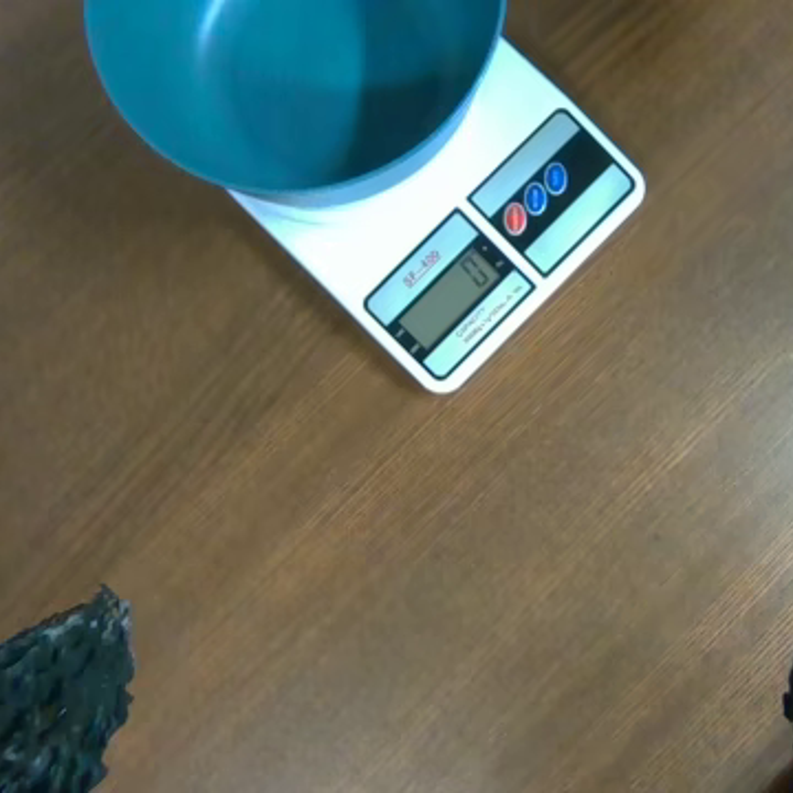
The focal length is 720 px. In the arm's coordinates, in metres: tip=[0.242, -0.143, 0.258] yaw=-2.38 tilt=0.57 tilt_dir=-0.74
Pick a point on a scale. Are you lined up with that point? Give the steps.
Scale: at (443, 254)
Going straight down, the gripper lands at: (491, 525)
Offset right in the picture ≈ -0.024 m
Offset up in the picture ≈ 0.132 m
Picture right, in the arm's axes = (cos(yaw), sin(yaw)) = (cos(-2.38), sin(-2.38)) = (-0.724, -0.690)
Picture up, in the arm's axes = (-sin(yaw), cos(yaw)) = (0.690, -0.724)
Move = offset right × picture right + offset up × picture up = -0.024 × (-0.724, -0.690) + 0.132 × (0.690, -0.724) = (0.108, -0.079) m
New position = tip + move = (0.242, -0.143) + (0.108, -0.079) = (0.350, -0.222) m
Distance to move = √(0.108² + (-0.079)²) = 0.134 m
Lined up (within 0.02 m)? 0.134 ≥ 0.02, so no
